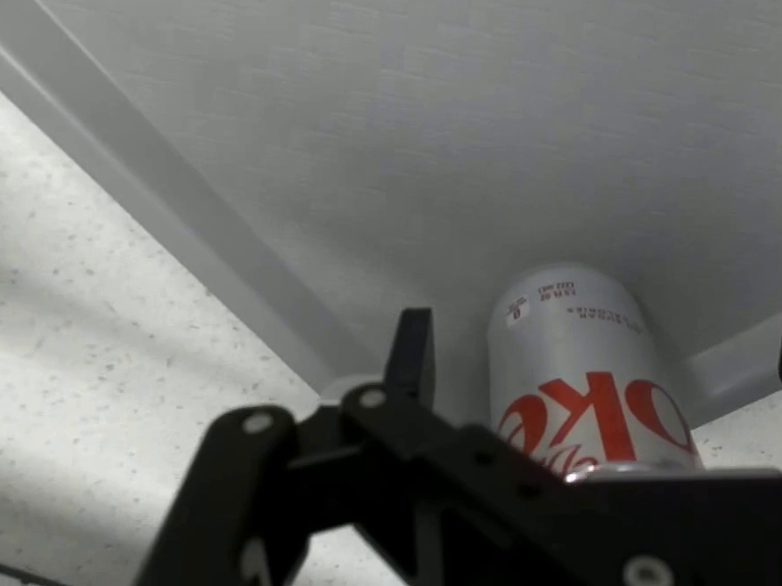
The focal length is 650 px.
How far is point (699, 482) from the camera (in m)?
0.093
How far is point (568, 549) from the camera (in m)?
0.072
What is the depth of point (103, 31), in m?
0.191
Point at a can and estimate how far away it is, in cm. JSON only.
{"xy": [584, 409], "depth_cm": 16.6}
